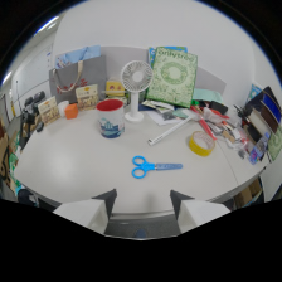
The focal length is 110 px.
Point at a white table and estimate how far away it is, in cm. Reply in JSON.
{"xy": [76, 170], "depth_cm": 23.8}
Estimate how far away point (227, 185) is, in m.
0.218
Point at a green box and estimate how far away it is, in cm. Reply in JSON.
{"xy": [171, 77], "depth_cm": 42.2}
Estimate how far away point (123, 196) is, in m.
0.206
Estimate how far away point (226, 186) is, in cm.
21.6
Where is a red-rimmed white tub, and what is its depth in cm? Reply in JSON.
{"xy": [112, 117], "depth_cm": 27.7}
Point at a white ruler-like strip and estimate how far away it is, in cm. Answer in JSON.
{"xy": [169, 132], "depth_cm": 33.8}
